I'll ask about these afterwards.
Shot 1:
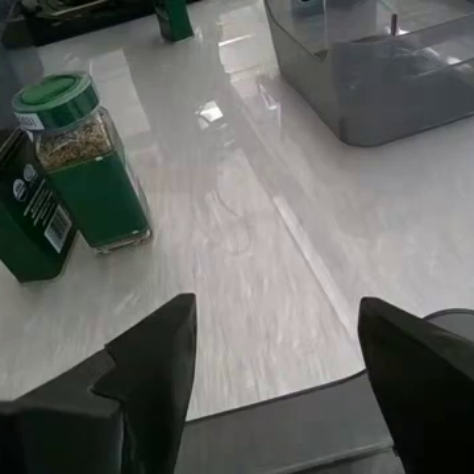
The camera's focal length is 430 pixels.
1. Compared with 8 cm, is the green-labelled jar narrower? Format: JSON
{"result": true}
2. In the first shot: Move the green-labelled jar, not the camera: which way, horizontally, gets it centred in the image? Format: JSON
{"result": "right"}
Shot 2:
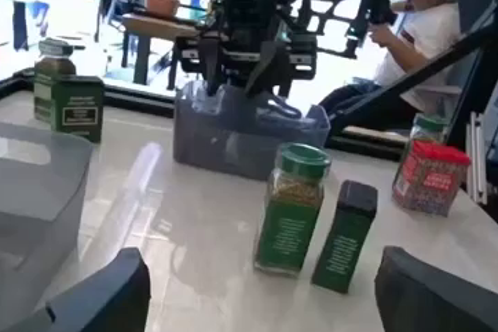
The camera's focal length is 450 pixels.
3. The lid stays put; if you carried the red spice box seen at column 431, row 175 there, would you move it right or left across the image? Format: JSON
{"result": "left"}
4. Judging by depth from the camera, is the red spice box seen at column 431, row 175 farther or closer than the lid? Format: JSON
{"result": "farther"}
